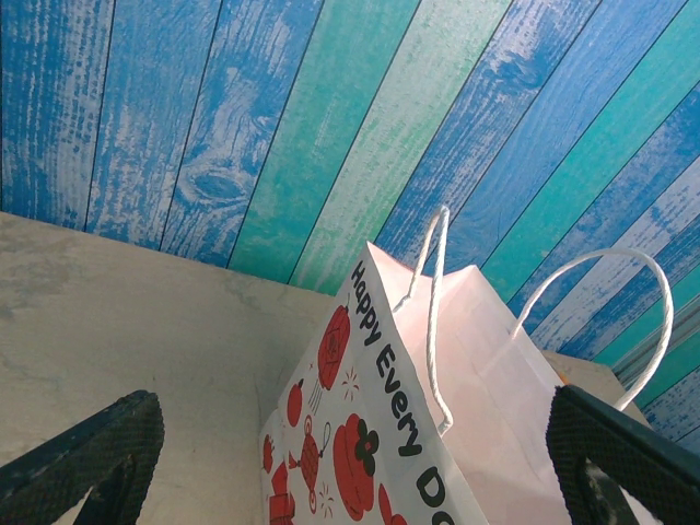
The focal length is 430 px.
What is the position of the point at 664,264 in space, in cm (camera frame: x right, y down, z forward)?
(54.9, 0.2, 74.2)

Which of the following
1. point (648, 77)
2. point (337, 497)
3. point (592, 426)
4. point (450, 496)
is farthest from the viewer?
point (648, 77)

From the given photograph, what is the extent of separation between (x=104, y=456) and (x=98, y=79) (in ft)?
1.661

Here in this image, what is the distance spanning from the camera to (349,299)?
0.974ft

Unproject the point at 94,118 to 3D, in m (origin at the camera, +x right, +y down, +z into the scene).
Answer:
(-0.294, -0.165, 0.483)

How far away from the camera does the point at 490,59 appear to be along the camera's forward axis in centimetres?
50.2

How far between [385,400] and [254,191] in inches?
15.79

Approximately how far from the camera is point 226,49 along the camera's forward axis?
1.509 ft

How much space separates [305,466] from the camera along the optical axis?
1.037 feet

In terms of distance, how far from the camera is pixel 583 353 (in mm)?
871

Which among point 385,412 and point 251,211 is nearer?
point 385,412

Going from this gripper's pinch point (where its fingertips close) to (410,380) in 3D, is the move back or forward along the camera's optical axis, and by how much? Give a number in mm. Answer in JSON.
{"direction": "forward", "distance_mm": 124}

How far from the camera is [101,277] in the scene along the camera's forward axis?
0.504 metres

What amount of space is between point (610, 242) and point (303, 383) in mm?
597

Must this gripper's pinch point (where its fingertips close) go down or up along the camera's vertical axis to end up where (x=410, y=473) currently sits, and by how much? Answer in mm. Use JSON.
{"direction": "down", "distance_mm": 68}

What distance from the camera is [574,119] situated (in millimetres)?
561

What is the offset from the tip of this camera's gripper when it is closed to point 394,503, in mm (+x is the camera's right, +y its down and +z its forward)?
(20, 87, 115)

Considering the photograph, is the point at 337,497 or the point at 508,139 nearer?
the point at 337,497

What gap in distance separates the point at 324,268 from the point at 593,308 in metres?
0.518

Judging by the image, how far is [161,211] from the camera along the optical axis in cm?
56.4

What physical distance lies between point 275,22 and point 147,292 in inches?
13.49

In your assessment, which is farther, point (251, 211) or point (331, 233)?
point (331, 233)

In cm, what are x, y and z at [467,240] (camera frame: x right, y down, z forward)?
(17.8, -3.5, 66.0)

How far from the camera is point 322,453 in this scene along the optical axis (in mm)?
294

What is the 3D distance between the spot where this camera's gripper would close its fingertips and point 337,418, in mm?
199

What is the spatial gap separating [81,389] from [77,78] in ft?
1.072

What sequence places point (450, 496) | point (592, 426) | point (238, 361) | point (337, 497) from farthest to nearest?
point (238, 361) > point (337, 497) > point (450, 496) > point (592, 426)
